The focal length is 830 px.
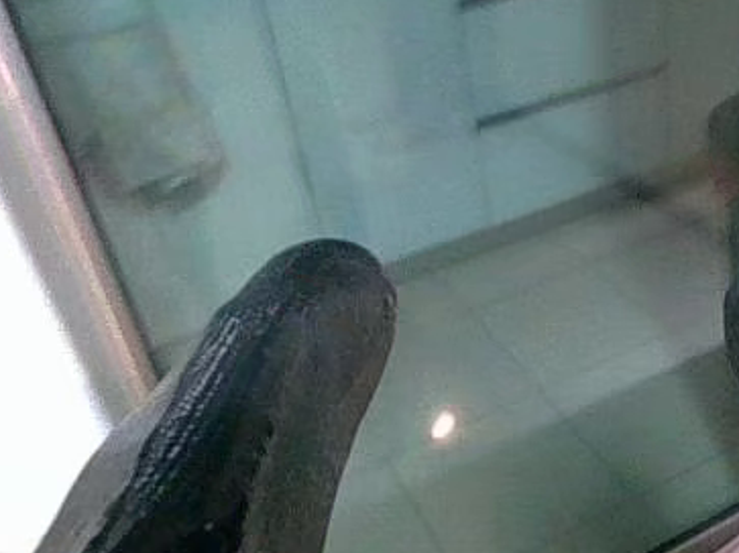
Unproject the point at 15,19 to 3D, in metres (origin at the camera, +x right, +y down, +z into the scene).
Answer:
(-0.200, -0.148, 0.493)

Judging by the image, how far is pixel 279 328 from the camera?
0.253 feet

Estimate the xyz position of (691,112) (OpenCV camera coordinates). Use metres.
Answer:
(0.323, -0.164, 0.792)

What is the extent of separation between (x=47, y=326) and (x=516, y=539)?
60.4cm

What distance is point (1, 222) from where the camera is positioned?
0.472 meters

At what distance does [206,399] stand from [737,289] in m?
0.066

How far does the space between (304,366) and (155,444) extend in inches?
0.60

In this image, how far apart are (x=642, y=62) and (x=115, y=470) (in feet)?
2.560

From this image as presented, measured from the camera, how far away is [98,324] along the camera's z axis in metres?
0.535

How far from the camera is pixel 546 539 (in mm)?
939

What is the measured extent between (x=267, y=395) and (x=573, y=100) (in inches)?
29.42

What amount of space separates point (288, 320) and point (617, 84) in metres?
0.756

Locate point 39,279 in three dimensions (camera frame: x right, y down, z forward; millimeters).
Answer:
(-181, 0, 493)

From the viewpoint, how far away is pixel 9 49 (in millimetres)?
471

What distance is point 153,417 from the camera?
0.069 meters

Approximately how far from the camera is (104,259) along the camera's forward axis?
1.812ft

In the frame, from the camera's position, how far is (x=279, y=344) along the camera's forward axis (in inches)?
2.98

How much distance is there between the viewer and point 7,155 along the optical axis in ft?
1.571
